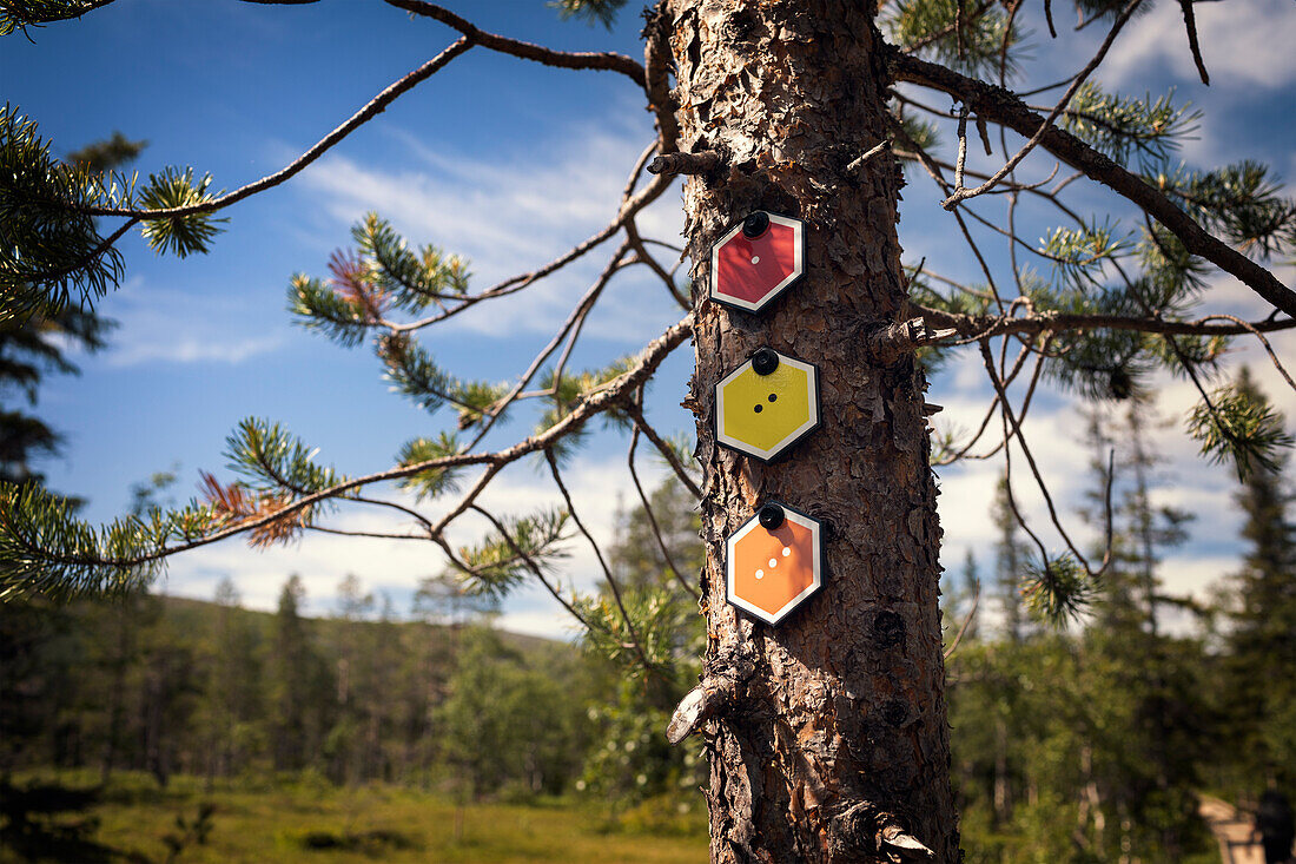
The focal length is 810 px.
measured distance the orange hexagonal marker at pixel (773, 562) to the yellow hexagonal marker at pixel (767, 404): 0.13 meters
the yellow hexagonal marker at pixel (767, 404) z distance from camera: 0.68 meters
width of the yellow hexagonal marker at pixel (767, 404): 0.08 meters
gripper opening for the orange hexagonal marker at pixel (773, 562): 0.08 meters
